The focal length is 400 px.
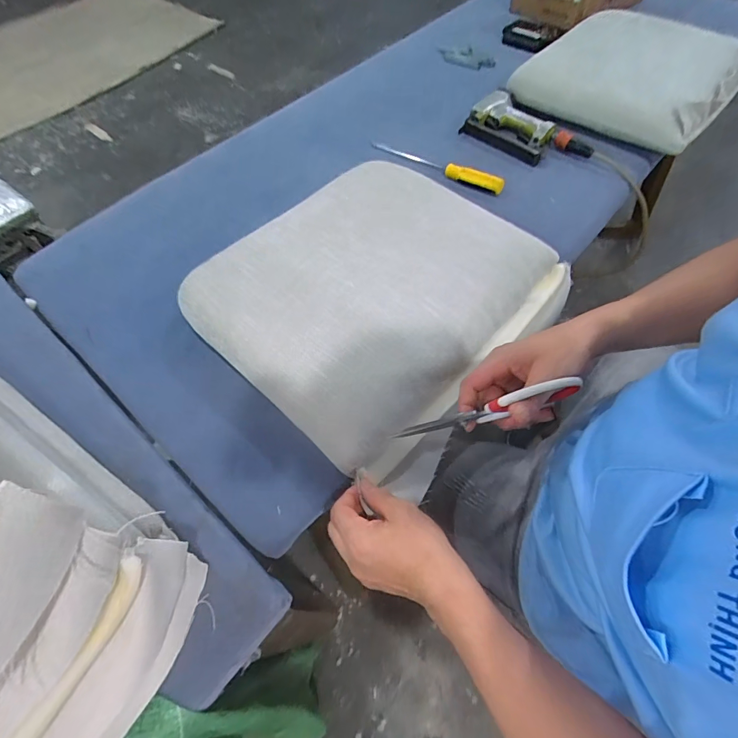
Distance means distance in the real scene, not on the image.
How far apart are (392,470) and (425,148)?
937mm

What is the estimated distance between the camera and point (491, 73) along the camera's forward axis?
98.7 cm

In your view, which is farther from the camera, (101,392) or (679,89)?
(679,89)

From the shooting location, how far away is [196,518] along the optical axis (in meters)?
0.41

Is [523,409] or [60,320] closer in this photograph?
[523,409]

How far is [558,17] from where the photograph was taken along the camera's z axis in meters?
0.98

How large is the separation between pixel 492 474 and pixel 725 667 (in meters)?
0.36

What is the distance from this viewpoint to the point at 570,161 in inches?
29.51

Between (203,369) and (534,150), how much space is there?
0.71 m

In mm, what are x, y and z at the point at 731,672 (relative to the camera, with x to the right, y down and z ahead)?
(154, 129, 170)

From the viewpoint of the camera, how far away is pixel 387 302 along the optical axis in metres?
0.53

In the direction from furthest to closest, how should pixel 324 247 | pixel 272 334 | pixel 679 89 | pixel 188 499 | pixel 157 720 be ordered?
1. pixel 679 89
2. pixel 324 247
3. pixel 272 334
4. pixel 188 499
5. pixel 157 720

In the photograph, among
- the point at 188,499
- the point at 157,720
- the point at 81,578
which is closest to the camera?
the point at 81,578

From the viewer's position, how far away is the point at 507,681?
1.000ft

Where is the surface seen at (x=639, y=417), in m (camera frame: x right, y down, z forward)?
(0.218, 0.039, 0.324)

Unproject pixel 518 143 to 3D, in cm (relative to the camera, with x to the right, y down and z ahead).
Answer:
(28.8, -43.2, 76.9)

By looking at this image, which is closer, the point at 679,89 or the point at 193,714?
the point at 193,714

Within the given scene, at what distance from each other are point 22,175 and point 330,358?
2.57m

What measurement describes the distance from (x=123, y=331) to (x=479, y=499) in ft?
1.85

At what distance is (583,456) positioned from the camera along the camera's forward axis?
1.174 feet

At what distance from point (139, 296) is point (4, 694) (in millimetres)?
531

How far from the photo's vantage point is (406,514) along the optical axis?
0.39 metres

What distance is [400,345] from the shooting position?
492mm
